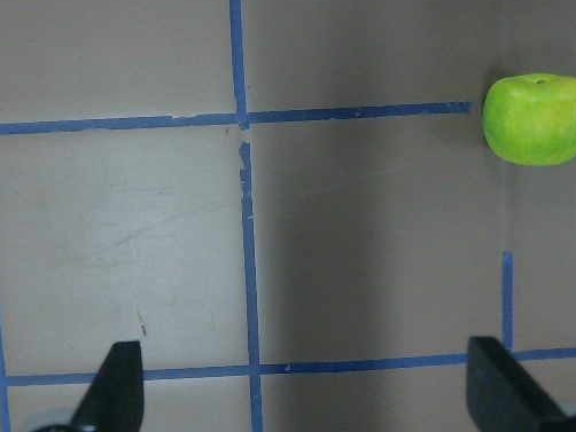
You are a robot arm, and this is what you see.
Question: Based on the hand-eye camera, up or down to aim at the green apple?
Answer: Up

Question: Determine whether the green apple is positioned to the right of the gripper in the frame.
Answer: Yep

Question: What distance separates the green apple from the camera?
Answer: 409 mm

